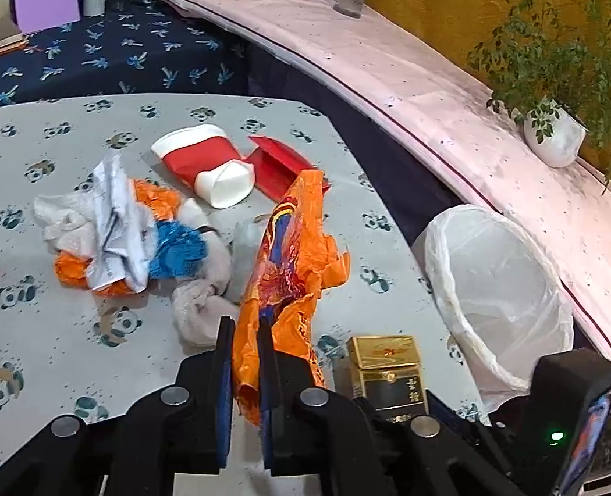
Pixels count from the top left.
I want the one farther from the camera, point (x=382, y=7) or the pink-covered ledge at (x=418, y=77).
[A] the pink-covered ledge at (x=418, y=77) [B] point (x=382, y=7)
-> [B] point (x=382, y=7)
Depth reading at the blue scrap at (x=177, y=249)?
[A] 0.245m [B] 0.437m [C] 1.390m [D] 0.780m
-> [A] 0.245m
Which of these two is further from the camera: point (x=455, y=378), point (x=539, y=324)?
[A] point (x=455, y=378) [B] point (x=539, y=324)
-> [B] point (x=539, y=324)
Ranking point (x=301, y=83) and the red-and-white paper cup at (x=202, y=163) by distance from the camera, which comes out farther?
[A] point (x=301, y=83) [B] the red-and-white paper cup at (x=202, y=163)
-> [A] point (x=301, y=83)
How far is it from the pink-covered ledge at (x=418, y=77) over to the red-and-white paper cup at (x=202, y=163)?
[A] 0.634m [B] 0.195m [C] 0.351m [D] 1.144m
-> [A] 0.634m
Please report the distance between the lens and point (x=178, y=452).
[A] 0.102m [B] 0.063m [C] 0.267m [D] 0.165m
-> [B] 0.063m
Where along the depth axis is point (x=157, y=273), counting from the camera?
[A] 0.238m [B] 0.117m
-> [A] 0.238m
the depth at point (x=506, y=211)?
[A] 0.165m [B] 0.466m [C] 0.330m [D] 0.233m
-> [B] 0.466m
